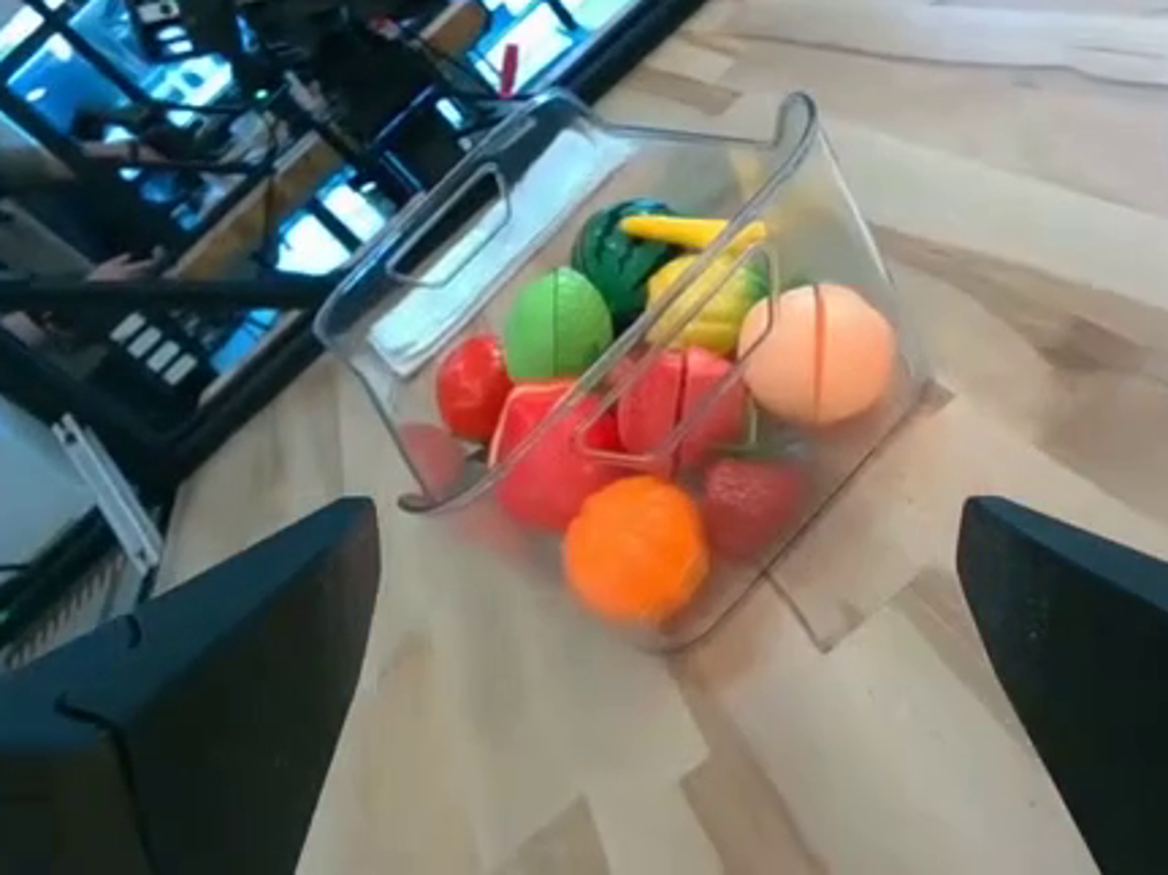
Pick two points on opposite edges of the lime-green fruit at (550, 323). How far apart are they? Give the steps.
Actual span ≈ 4.5 cm
Endpoints: (508, 323), (611, 323)
Span in the image = 611 − 508 = 103 px
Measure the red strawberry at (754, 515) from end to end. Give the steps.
Actual span ≈ 3.2 cm
Endpoints: (754, 461), (754, 556)
Span in the image = 556 − 461 = 95 px
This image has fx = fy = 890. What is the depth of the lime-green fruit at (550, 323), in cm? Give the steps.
Distance from the camera = focal length × actual span ÷ span in the image = 890 × 4.5 ÷ 103 = 38.9 cm
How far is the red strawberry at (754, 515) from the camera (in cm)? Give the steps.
Distance from the camera = focal length × actual span ÷ span in the image = 890 × 3.2 ÷ 95 = 30.0 cm
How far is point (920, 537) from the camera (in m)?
0.265
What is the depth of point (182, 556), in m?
0.645
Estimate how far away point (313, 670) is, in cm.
8.4
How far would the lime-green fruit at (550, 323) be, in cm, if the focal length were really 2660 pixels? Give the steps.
Distance from the camera = focal length × actual span ÷ span in the image = 2660 × 4.5 ÷ 103 = 116.2 cm
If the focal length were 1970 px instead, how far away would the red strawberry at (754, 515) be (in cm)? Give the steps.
Distance from the camera = focal length × actual span ÷ span in the image = 1970 × 3.2 ÷ 95 = 66.4 cm
